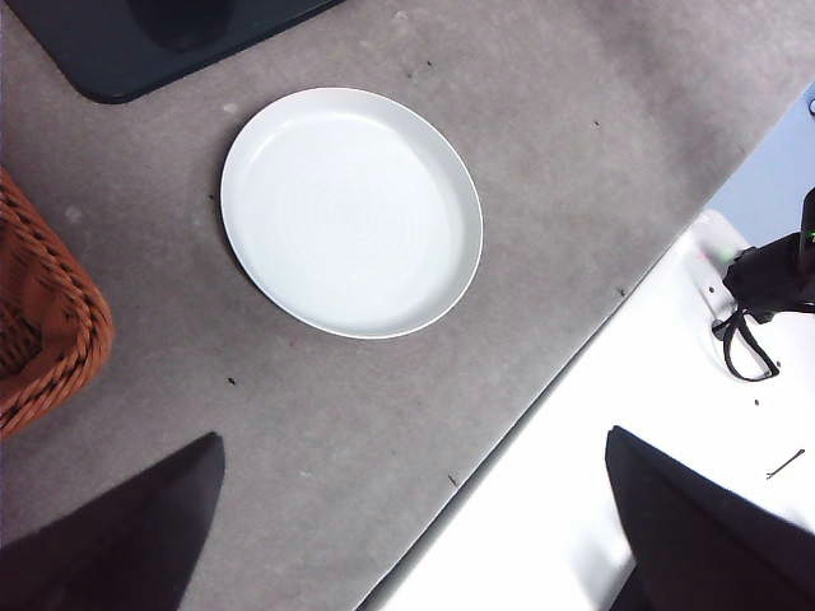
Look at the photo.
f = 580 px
- Is the wicker basket at (55, 315) sitting left or right of the plate at (352, 209) in the photo?
= left
- Is the width of the plate at (352, 209) over 13 cm?
= yes
- vertically in the picture, does the wicker basket at (55, 315) go down or up to reach the plate at (352, 209)?
= up
